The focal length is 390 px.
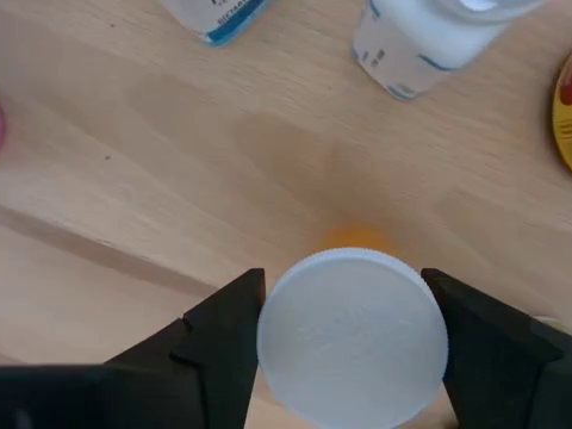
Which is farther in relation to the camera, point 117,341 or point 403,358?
point 117,341

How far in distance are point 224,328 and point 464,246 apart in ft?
0.430

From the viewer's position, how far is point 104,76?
0.557 feet

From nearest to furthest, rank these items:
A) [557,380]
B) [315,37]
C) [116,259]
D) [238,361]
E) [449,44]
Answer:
[557,380]
[238,361]
[449,44]
[315,37]
[116,259]

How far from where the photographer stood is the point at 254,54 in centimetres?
16.4

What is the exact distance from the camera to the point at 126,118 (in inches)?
6.73

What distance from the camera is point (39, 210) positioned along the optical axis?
17.9cm

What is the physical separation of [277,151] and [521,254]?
117 mm

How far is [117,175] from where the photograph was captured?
174 millimetres

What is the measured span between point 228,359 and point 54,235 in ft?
1.061

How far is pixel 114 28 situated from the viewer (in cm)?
16.7

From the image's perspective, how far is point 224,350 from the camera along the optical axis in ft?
0.231

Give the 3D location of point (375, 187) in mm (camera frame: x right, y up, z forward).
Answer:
(39, 12, 166)

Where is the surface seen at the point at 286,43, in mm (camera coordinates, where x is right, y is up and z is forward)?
(1, 72, 162)

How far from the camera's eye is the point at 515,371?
0.063m

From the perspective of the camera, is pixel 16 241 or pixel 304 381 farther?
pixel 16 241

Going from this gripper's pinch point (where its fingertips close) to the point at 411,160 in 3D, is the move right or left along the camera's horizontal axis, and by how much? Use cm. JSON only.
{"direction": "right", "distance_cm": 3.7}

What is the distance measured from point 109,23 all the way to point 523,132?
0.182m

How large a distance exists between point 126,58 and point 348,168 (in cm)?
10.5

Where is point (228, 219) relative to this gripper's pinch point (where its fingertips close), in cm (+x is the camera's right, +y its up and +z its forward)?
(-4.2, 1.7, 6.4)

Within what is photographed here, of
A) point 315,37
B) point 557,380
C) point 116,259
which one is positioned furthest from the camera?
point 116,259

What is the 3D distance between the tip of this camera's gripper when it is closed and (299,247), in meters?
0.065

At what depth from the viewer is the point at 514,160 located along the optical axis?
16.0 cm

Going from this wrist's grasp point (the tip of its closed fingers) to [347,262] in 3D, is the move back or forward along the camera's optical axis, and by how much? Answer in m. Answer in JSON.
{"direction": "back", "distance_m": 0.023}

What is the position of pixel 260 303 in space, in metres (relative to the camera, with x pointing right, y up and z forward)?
(-0.006, -0.022, 0.094)

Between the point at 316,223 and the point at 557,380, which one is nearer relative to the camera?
the point at 557,380
